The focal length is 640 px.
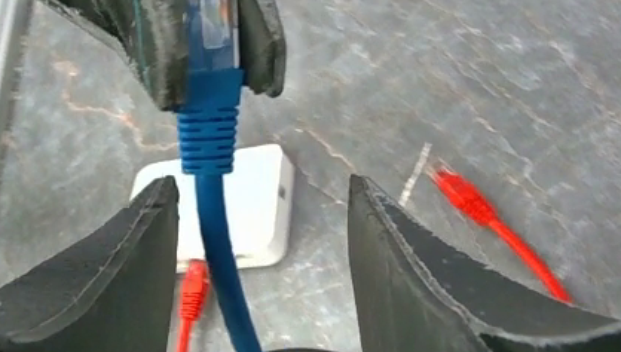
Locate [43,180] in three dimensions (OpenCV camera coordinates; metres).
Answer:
(-0.209, 0.003, 0.492)

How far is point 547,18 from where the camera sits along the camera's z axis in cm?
39.2

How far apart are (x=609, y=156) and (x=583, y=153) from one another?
0.041ft

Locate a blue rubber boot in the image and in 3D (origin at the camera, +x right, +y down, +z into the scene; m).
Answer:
[208,122], at (-0.020, -0.011, 0.125)

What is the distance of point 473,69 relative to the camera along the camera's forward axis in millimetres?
394

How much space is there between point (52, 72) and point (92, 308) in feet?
1.767

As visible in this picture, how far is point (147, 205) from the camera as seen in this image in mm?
120

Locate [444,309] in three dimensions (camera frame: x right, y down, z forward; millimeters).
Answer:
(15, 15, 76)

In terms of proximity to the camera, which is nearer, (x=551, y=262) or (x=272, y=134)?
(x=551, y=262)

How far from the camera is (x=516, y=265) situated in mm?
329

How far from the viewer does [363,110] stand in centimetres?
41.0

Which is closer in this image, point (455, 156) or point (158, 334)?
point (158, 334)

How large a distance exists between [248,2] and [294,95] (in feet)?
1.035

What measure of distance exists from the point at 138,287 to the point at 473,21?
0.359m

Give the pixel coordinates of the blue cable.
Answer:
(236,321)

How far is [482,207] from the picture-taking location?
1.128 ft

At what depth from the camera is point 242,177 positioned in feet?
1.276

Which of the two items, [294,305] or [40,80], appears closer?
[294,305]

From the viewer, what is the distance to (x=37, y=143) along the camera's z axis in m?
0.516
